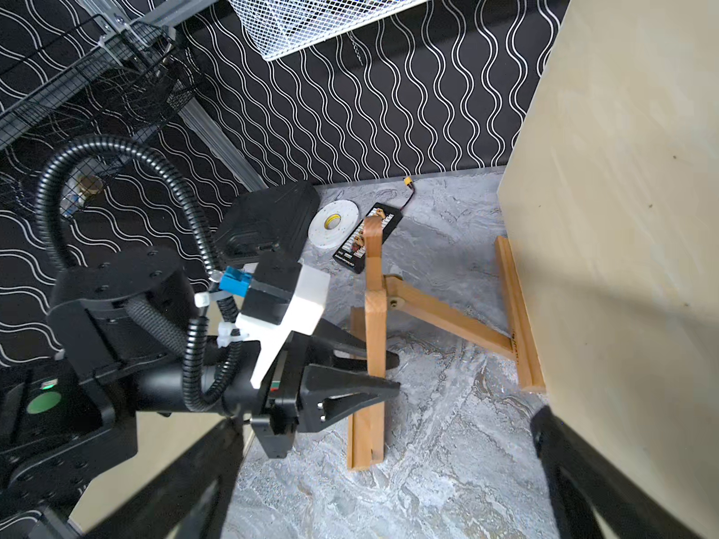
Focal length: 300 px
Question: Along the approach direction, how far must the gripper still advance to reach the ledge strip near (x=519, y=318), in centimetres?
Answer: 22.7 centimetres

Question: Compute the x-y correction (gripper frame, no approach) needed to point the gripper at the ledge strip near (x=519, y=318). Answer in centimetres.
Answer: right: 14.5 centimetres and down: 12.2 centimetres

